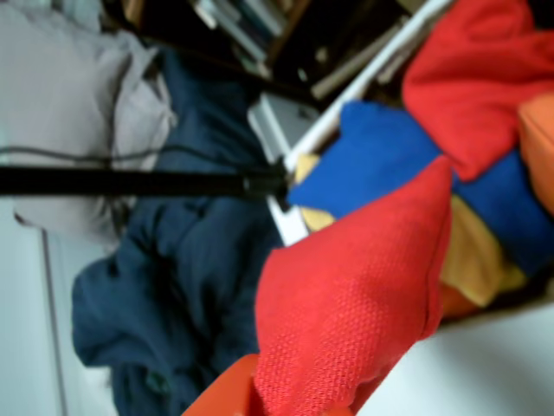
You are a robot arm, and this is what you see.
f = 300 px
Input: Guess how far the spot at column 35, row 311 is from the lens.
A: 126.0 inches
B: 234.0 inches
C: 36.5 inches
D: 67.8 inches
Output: C
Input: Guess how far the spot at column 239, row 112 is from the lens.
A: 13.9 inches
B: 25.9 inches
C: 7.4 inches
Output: B
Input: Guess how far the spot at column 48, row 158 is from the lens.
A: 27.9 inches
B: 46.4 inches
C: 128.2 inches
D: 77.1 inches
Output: A
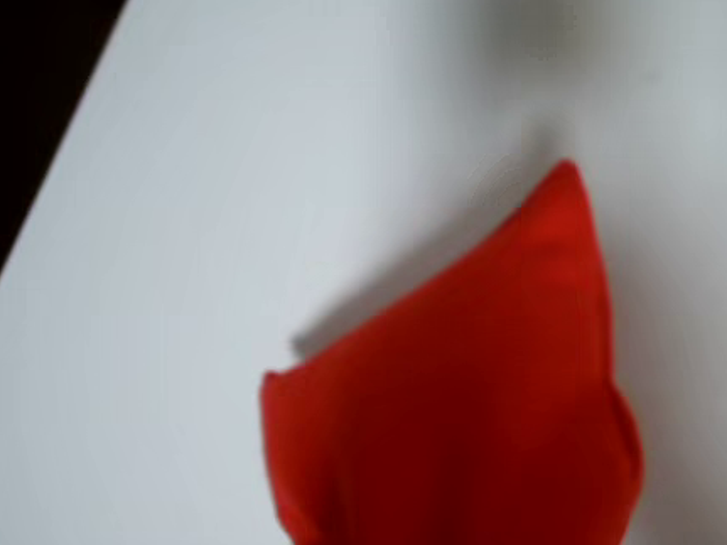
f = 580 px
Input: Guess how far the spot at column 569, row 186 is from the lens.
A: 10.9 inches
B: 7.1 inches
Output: B
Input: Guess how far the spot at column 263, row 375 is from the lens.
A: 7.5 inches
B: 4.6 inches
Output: A
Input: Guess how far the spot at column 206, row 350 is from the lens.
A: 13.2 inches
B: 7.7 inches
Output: B
